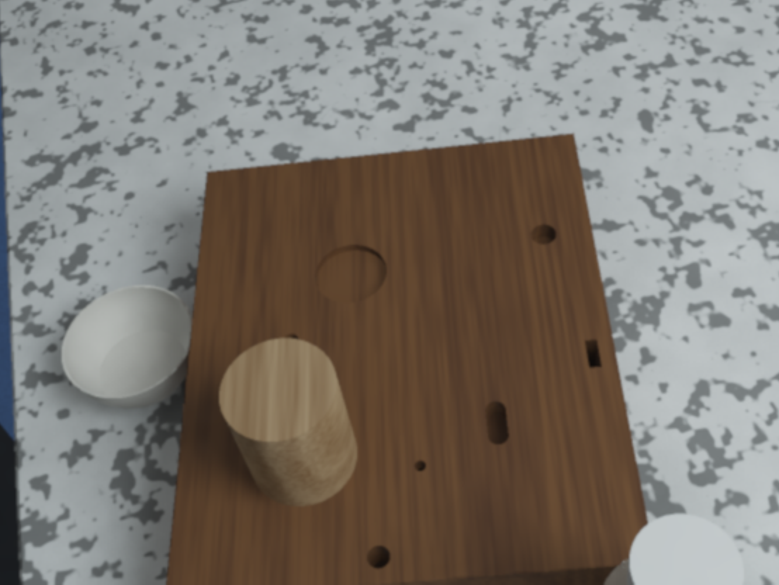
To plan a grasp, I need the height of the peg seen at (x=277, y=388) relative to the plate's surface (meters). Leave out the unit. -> 0.052
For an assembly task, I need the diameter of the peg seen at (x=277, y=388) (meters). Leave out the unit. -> 0.042
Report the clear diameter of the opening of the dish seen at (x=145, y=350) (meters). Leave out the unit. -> 0.060
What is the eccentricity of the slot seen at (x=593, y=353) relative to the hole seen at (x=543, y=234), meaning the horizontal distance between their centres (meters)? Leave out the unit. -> 0.065
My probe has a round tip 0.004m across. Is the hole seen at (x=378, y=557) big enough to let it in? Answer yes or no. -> Yes.
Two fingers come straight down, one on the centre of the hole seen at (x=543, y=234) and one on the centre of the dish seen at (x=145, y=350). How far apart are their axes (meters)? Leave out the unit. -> 0.195
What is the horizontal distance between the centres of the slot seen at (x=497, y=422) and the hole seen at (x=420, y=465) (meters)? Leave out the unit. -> 0.035
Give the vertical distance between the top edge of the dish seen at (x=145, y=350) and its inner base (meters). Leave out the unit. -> 0.024
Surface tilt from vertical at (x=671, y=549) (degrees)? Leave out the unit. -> 90
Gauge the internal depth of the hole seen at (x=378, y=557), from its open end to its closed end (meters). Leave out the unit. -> 0.014
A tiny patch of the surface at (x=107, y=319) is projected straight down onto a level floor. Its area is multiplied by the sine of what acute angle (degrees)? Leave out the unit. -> 21
